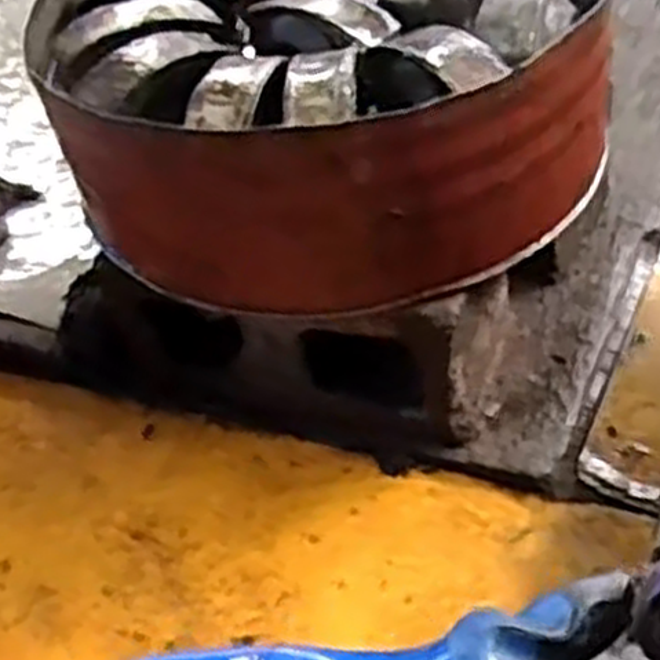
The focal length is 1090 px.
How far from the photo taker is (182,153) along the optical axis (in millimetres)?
909

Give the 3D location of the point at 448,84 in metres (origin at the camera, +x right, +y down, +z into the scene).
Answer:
(0.097, -0.200, 0.886)

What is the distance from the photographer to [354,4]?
1.02m

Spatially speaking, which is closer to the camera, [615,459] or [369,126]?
[369,126]

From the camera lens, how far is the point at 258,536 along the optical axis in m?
1.09

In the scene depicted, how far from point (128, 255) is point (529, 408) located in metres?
0.43

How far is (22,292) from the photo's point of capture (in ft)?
4.61

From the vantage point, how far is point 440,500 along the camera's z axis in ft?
3.54

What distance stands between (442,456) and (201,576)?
26.2 cm

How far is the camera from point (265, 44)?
3.467 feet

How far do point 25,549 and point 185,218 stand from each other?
421 mm

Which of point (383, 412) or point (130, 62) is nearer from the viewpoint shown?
point (130, 62)

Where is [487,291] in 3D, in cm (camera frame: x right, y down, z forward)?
(15.6, -3.8, 108.1)

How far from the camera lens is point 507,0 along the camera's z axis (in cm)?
95.9

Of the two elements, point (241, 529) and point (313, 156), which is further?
point (241, 529)

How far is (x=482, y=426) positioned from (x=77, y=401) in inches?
18.75

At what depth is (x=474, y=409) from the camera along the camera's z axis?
1104 mm

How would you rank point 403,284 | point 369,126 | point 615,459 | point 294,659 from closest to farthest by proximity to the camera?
point 294,659, point 369,126, point 403,284, point 615,459

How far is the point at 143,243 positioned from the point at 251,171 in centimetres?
19.6

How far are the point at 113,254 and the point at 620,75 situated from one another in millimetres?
819

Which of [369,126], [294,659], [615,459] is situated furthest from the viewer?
[615,459]

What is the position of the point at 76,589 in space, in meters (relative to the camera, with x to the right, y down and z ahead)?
(-0.248, 0.254, 1.098)

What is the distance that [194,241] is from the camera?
3.218ft
